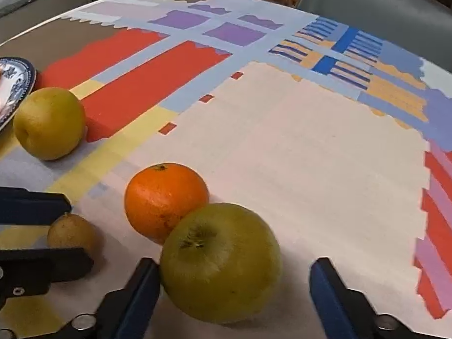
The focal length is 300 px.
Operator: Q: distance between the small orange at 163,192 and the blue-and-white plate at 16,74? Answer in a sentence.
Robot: Between the small orange at 163,192 and the blue-and-white plate at 16,74, the distance is 25.0 centimetres.
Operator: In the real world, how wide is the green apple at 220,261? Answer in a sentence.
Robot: The real width of the green apple at 220,261 is roughly 4.6 centimetres.
